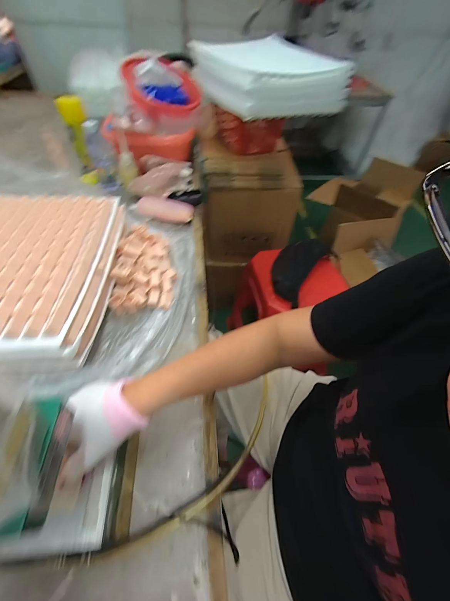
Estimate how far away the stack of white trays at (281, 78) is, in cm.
71.5
